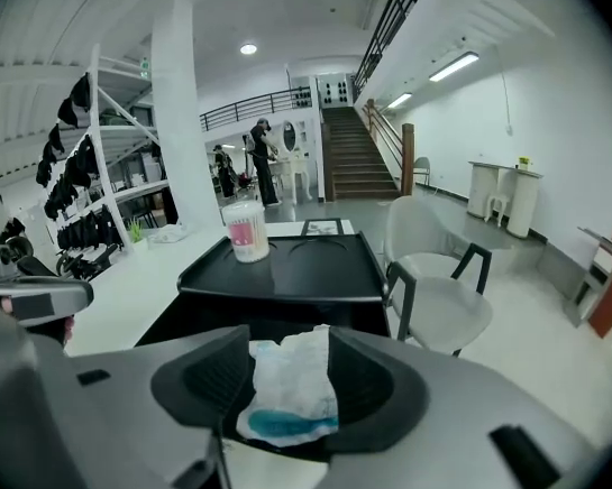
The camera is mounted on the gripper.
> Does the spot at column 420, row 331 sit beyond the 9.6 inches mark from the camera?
Yep.
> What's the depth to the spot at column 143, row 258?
16.9 inches.
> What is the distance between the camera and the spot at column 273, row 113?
190.3 inches.
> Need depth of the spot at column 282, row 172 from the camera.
114.2 inches.
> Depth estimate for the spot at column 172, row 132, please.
32.9 inches.
